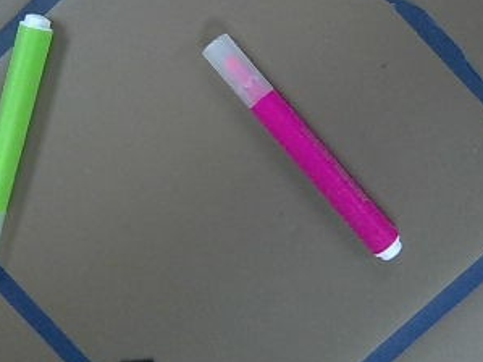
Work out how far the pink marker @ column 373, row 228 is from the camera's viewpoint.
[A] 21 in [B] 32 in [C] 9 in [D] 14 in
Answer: D
